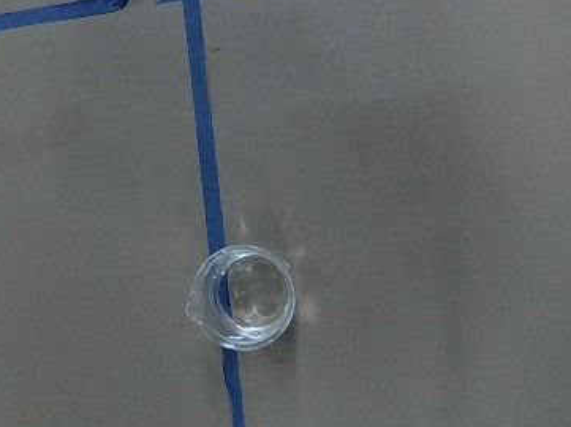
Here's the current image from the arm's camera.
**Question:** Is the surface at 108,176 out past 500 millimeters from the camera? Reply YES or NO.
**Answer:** NO

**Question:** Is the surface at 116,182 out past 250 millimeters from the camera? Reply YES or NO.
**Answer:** YES

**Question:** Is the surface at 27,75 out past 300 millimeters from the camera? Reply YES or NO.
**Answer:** YES

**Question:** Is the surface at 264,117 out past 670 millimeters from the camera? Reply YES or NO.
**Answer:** NO

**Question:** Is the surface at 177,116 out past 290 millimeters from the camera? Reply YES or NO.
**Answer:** YES

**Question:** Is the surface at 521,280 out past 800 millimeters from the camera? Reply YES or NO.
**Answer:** NO

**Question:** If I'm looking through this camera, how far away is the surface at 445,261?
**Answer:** 403 millimeters

